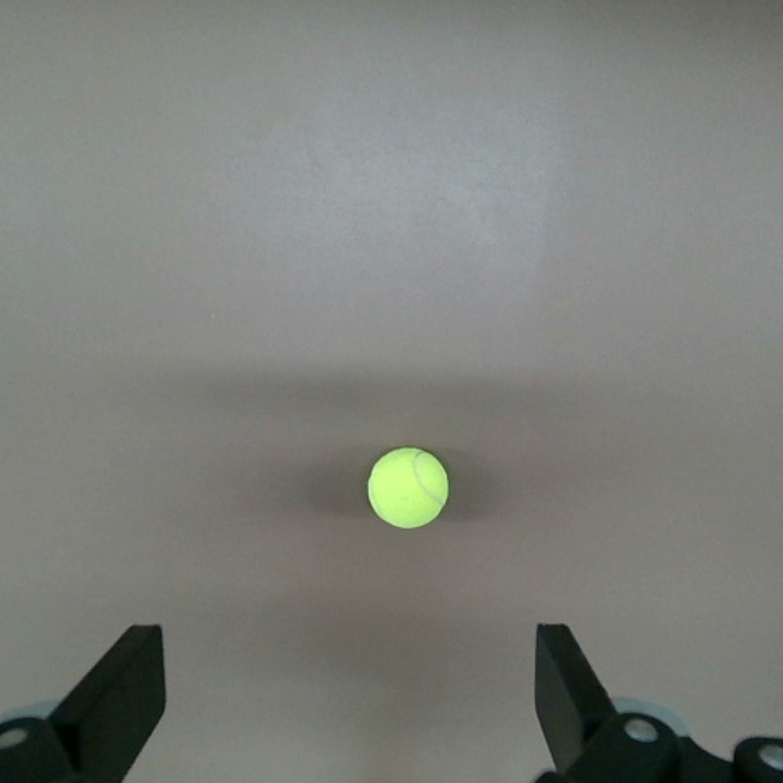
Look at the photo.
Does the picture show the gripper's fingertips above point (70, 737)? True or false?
True.
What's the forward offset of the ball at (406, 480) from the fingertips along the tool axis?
Roughly 307 mm ahead of the tips.
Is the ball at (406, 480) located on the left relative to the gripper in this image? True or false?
False
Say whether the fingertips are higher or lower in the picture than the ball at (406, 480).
In the picture, the fingertips appear lower than the ball at (406, 480).
